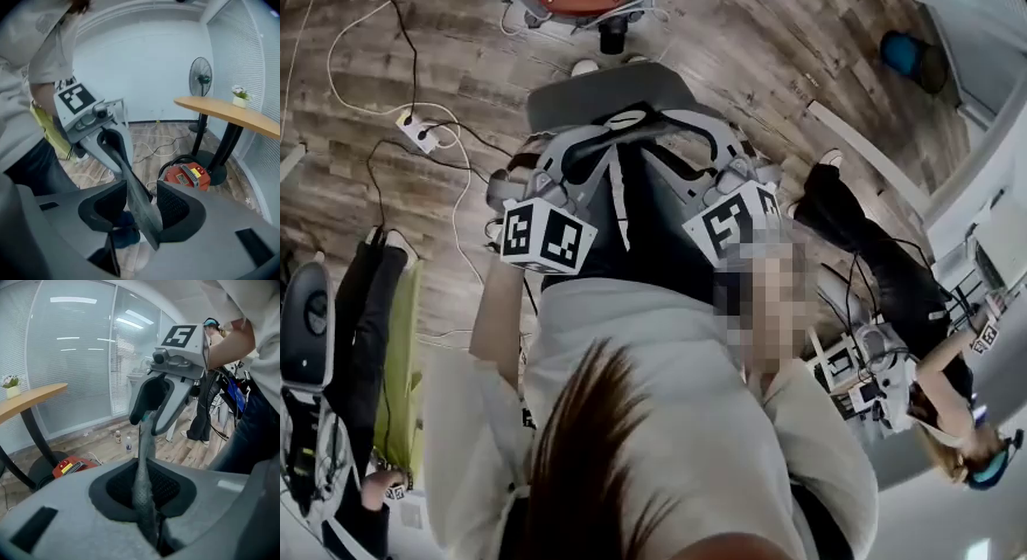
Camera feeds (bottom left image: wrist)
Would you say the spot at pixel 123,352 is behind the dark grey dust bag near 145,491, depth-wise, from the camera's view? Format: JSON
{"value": true}
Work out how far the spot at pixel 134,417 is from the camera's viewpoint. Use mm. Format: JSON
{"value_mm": 144}
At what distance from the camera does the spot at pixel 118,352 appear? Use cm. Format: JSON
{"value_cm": 107.0}
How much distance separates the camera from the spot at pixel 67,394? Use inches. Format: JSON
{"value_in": 34.6}
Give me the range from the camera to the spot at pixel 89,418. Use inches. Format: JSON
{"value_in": 48.8}
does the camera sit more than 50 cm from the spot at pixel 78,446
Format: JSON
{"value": true}
